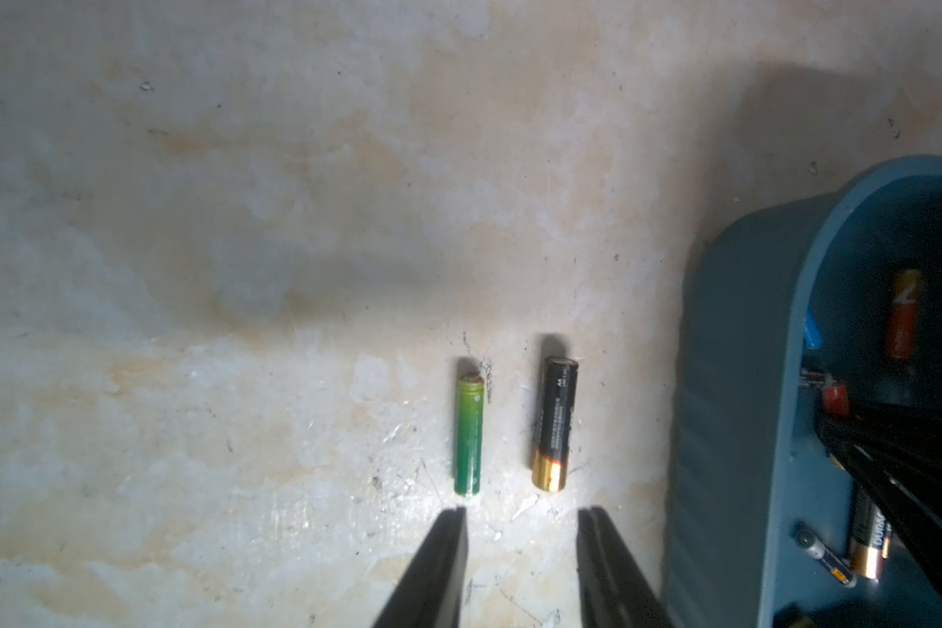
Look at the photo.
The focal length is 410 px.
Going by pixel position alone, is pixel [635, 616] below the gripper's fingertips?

Yes.

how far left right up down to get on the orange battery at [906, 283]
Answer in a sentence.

The gripper is lined up with the orange battery at [906, 283] once it moves 18.9 centimeters to the right and 0.2 centimeters up.

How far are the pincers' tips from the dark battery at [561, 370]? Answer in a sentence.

From the end effector fingertips to the dark battery at [561, 370] it is 6.7 centimeters.

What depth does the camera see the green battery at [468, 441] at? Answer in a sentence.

Seen from the camera, the green battery at [468, 441] lies at a depth of 15.4 centimeters.

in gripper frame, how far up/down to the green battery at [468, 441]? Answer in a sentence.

For the arm to point straight at the green battery at [468, 441], its up/down shift in the gripper's own frame is 2.7 centimeters down.

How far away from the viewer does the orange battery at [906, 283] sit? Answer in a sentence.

Measured from the camera, the orange battery at [906, 283] is 20.4 centimeters away.

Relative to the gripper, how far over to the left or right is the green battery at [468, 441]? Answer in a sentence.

Measured sideways from the fingers, the position of the green battery at [468, 441] is 2.4 centimeters to the left.

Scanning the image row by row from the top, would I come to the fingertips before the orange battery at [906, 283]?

No.

